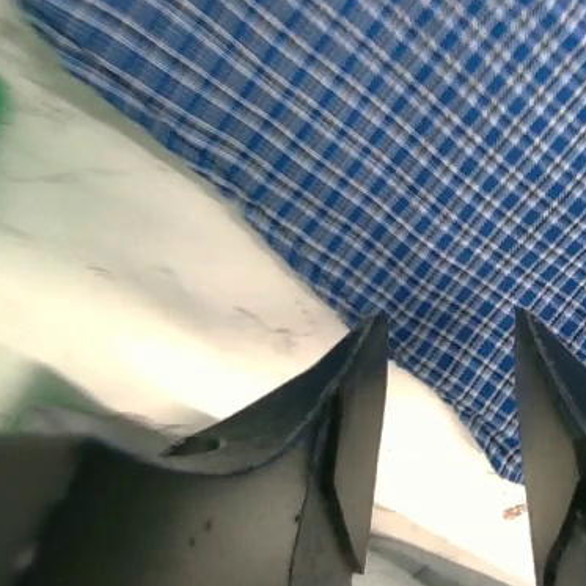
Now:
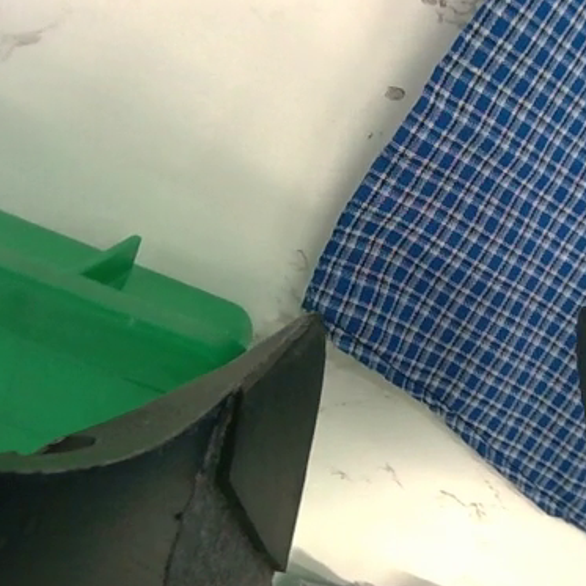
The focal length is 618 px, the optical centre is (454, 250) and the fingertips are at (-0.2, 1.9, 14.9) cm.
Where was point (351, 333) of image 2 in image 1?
[92, 54]
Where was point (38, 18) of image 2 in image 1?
out of view
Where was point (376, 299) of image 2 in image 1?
[135, 9]
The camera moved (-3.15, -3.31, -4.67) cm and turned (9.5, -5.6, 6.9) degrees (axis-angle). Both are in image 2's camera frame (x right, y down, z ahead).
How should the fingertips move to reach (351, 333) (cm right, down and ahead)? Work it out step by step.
In image 1: (92, 54)
Lens distortion: small
Without the rotation = (92, 54) rotated by (-9.5, 5.6, -6.9) degrees = (165, 206)
Disparity in x = 165 - 351 = -186 px
Pixels from centre = 165 - 454 = -289 px
Depth = (focal length · move right - pixels from centre · move ahead) / disparity = (618 · (-3.15) - (-289) · (-4.67)) / (-186) = (-1946.7 - 1349.63) / (-186) = -3296.33 / (-186) = 17.7 cm
Right of the camera = (x - centre x) · depth / focal length = (351 - 454) · 17.7 / 618 = -2.9 cm
Down from the camera = (y - centre y) · depth / focal length = (333 - 250) · 17.7 / 618 = 2.4 cm
Offset = (right, down, depth) - fingertips = (-2.9, 2.4, 17.7) - (-0.2, 1.9, 14.9) = (-2.7, 0.5, 2.8) cm
Between the fingers? no
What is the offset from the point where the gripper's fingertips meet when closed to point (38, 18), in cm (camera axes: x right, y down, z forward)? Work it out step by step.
In image 1: out of view, so can't triangulate
Estimated depth ≈ 15.9 cm
Right of the camera ≈ -10.9 cm
Down from the camera ≈ -6.1 cm
Offset = (right, down, depth) - fingertips = (-10.9, -6.1, 15.9) - (-0.2, 1.9, 14.9) = (-10.7, -8.0, 1.0) cm
Between the fingers? no
